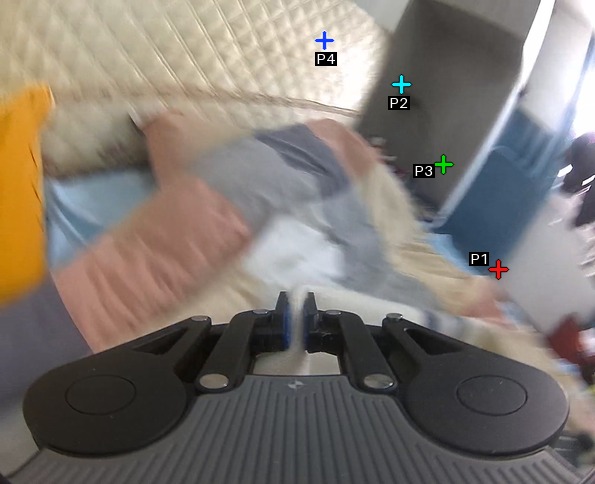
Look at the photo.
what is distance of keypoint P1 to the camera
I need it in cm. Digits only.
195.1
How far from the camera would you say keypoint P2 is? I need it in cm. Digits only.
115.8
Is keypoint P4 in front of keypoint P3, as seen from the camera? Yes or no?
Yes.
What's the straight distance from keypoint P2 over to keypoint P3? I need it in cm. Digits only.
45.7
